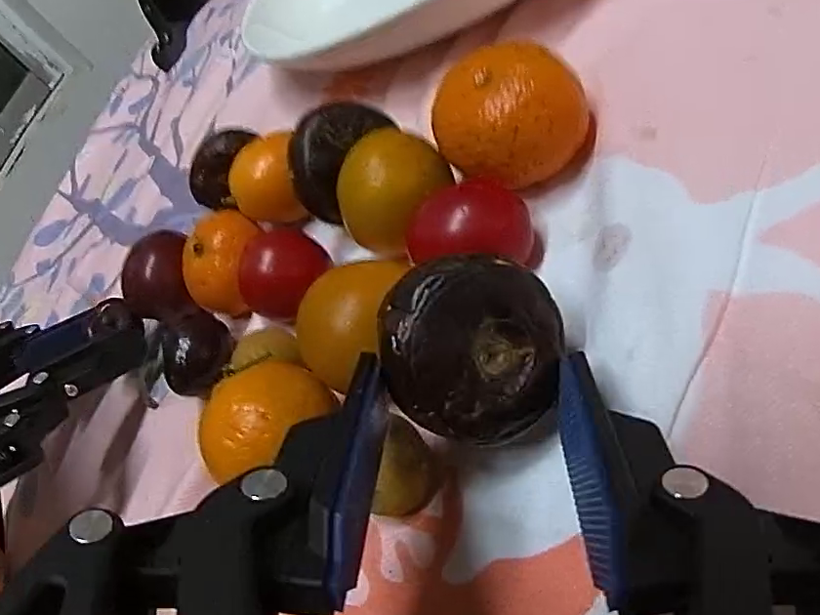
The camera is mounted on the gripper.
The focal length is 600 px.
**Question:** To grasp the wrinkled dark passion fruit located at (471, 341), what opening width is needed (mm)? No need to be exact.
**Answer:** 37

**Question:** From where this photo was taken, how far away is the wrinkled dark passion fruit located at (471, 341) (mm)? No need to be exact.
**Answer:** 113

